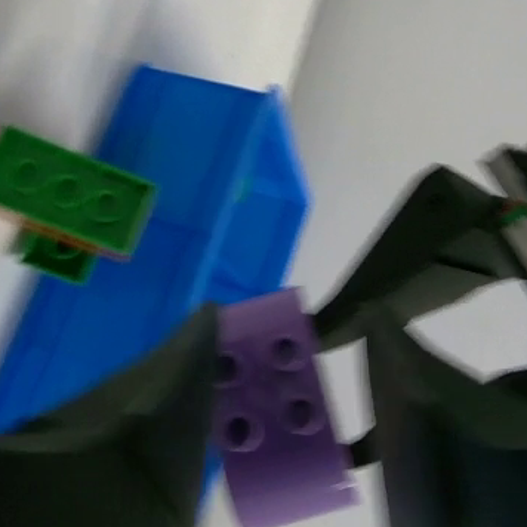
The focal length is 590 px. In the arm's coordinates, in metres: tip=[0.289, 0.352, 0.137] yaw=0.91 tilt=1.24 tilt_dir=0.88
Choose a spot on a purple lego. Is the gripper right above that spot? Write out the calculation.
Purple lego: at (286, 465)
Spot straight below the gripper: (288, 312)
Offset right in the picture ≈ -0.030 m
Offset up in the picture ≈ -0.021 m
Picture right, in the arm's axes = (cos(yaw), sin(yaw)) = (cos(0.91), sin(0.91)) = (0.614, 0.790)
Picture up, in the arm's axes = (-sin(yaw), cos(yaw)) = (-0.790, 0.614)
Move = offset right · picture right + offset up · picture up = -0.030 · (0.614, 0.790) + (-0.021) · (-0.790, 0.614) = (-0.002, -0.037) m
New position = tip + move = (0.289, 0.352) + (-0.002, -0.037) = (0.287, 0.315) m
Distance to move = √((-0.002)² + (-0.037)²) = 0.037 m
Lined up (within 0.02 m)? 0.037 ≥ 0.02, so no
